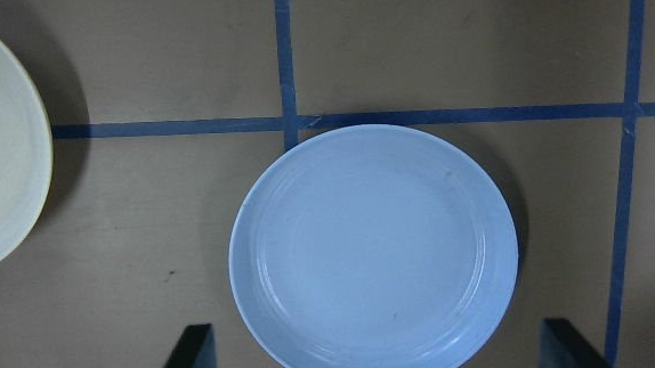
<question>How far must you still advance to be level with the plate at <373, 253>?</question>
<answer>22.5cm</answer>
<question>What's the horizontal offset of the plate at <373, 253> from the tool tip in this view?</question>
<answer>1.6cm to the right</answer>
